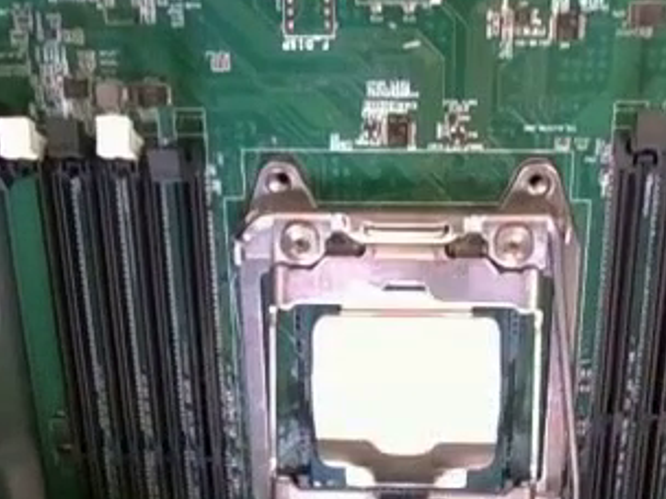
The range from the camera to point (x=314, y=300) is 19.3 centimetres.
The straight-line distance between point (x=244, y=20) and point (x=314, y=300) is 6.2 centimetres.
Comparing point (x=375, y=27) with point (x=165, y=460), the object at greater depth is point (x=165, y=460).
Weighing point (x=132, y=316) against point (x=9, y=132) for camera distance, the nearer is point (x=9, y=132).
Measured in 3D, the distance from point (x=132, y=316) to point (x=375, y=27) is 8.7 centimetres.
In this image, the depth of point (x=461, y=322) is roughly 19.0 centimetres.
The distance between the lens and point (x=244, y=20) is 18.4 centimetres.
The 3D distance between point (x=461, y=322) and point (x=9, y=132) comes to 10.2 centimetres.
